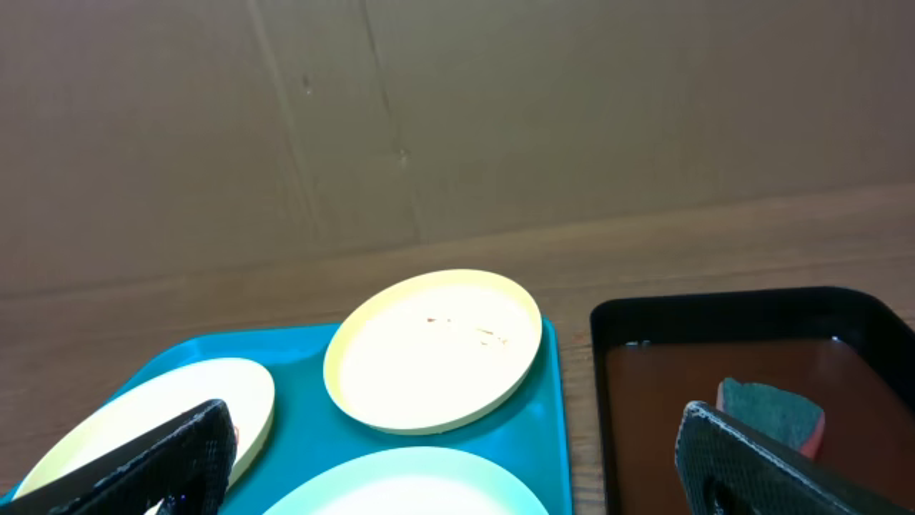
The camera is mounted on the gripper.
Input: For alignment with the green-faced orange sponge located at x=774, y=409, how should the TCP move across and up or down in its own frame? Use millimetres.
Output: right 182 millimetres, down 117 millimetres
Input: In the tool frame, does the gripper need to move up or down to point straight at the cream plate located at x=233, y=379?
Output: down
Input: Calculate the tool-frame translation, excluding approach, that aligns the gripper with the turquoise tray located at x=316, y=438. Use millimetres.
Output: left 106 millimetres, down 203 millimetres
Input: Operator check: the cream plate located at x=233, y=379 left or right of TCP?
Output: left
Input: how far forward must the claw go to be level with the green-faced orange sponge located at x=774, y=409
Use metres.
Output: about 0.131 metres
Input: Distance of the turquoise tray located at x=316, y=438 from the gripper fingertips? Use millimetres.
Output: about 298 millimetres
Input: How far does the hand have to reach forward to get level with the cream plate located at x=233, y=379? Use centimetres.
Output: about 26.3 centimetres
